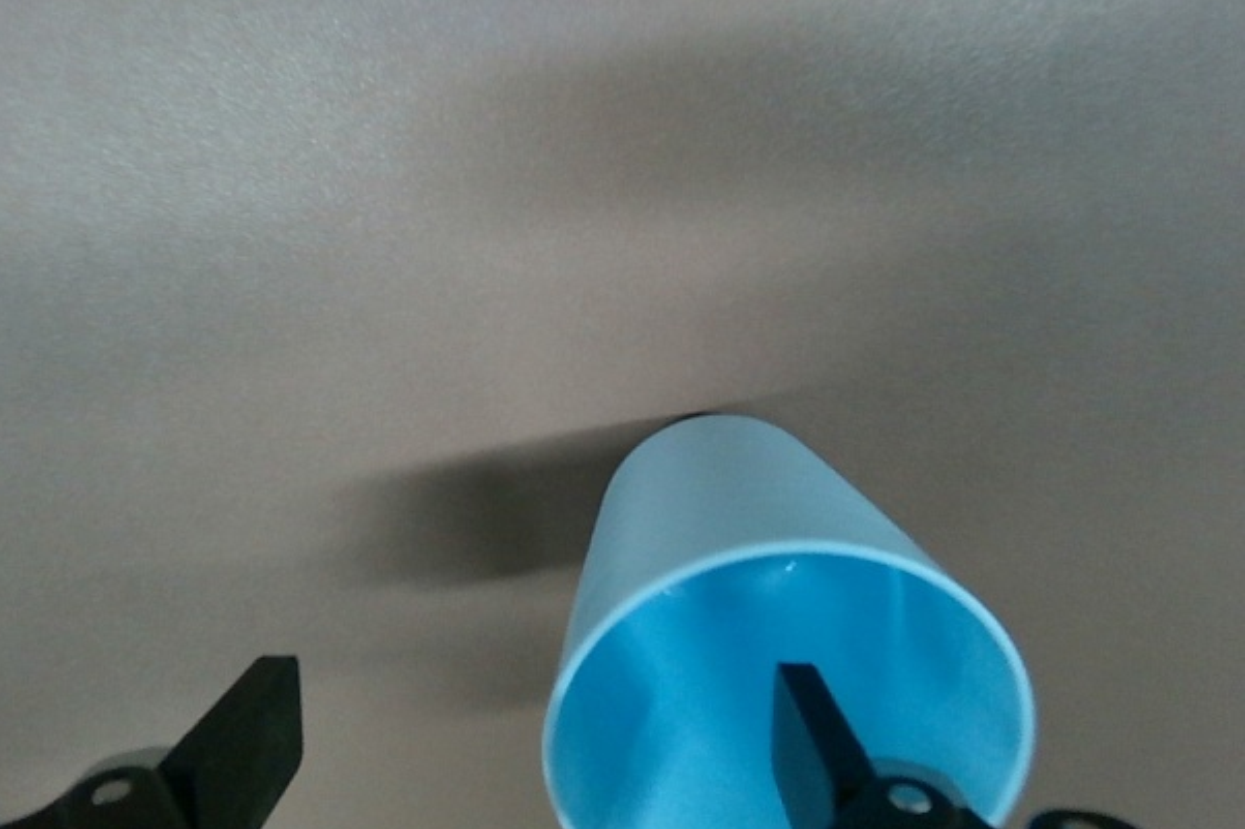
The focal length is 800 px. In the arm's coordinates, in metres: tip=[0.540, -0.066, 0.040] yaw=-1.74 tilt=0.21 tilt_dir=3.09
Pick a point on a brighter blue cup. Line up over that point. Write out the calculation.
Brighter blue cup: pixel (673, 724)
Going straight down, the gripper lands at: (545, 587)
Offset right in the picture ≈ 0.029 m
Offset up in the picture ≈ -0.012 m
Picture right, in the arm's axes = (cos(yaw), sin(yaw)) = (cos(-1.74), sin(-1.74)) = (-0.168, -0.986)
Picture up, in the arm's axes = (-sin(yaw), cos(yaw)) = (0.986, -0.168)
Move = offset right × picture right + offset up × picture up = 0.029 × (-0.168, -0.986) + (-0.012) × (0.986, -0.168) = (-0.017, -0.027) m
New position = tip + move = (0.540, -0.066) + (-0.017, -0.027) = (0.523, -0.093) m
Length of the move = √((-0.017)² + (-0.027)²) = 0.032 m
Lined up before moving (within 0.02 m)? 0.032 ≥ 0.02, so no
